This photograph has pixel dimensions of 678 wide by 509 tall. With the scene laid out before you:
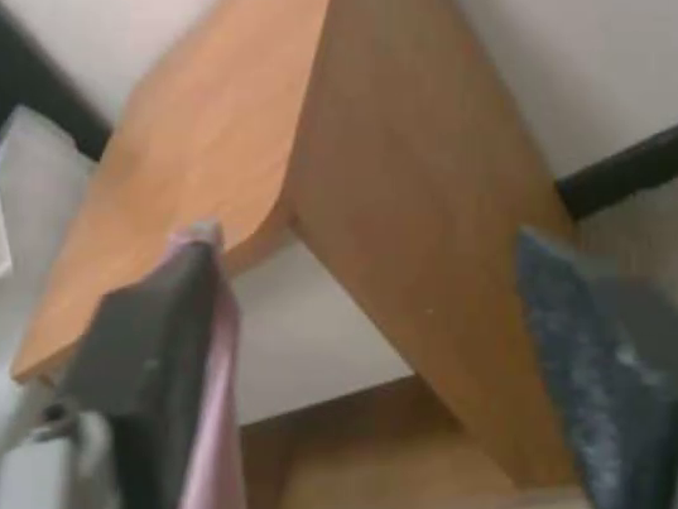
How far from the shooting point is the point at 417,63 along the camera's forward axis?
55.6 centimetres

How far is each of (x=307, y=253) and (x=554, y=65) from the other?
0.408 metres

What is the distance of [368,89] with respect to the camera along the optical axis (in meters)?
0.483

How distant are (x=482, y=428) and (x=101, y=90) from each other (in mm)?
609

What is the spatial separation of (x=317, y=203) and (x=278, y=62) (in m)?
0.123

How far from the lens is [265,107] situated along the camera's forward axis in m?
0.459

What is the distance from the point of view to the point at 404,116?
1.696 ft

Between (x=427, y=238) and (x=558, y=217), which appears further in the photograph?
(x=558, y=217)

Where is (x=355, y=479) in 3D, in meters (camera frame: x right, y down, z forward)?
(0.020, 0.212, 0.768)

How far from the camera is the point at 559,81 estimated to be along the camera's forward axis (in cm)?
69.1

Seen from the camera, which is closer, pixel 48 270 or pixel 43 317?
pixel 43 317

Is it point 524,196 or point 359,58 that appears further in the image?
point 524,196

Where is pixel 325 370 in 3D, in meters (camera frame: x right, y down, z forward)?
(-0.012, 0.070, 0.495)

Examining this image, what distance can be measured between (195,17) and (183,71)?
7.6 centimetres

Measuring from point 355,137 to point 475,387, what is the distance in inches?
7.36

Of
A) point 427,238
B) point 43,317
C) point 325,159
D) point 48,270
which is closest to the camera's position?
point 325,159

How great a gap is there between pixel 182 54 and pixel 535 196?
1.399 feet

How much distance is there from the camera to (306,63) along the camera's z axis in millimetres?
442

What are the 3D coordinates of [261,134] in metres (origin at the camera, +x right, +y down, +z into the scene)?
(-0.056, -0.065, 0.443)

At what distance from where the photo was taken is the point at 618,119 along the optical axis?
709 mm

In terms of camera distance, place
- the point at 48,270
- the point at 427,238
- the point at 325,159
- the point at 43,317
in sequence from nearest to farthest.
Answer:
the point at 325,159
the point at 427,238
the point at 43,317
the point at 48,270

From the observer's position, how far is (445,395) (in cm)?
47.4

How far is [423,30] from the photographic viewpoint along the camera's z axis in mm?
579
